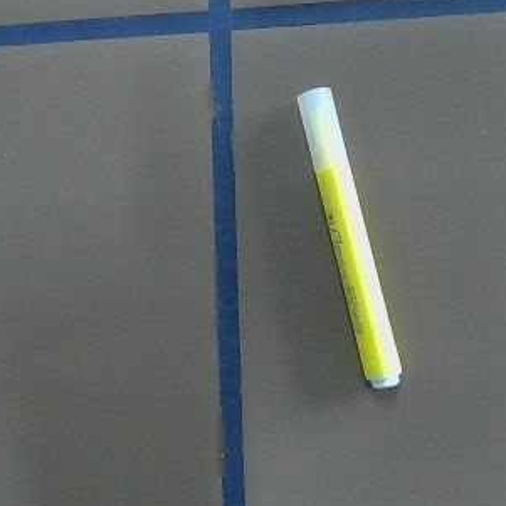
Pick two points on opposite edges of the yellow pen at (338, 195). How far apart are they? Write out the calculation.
Actual size: about 13.3 cm
Endpoints: (312, 89), (387, 387)
Size in pixels = sqrt((387 - 312)^2 + (387 - 89)^2) = 307 px
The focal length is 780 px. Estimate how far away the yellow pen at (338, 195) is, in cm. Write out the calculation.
Depth = focal length * actual size / size in pixels = 780 * 13.3 / 307 = 33.8 cm
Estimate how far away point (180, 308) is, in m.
0.355
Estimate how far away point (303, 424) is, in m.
0.346
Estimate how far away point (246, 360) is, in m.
0.351
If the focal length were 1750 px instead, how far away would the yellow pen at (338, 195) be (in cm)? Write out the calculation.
Depth = focal length * actual size / size in pixels = 1750 * 13.3 / 307 = 75.8 cm
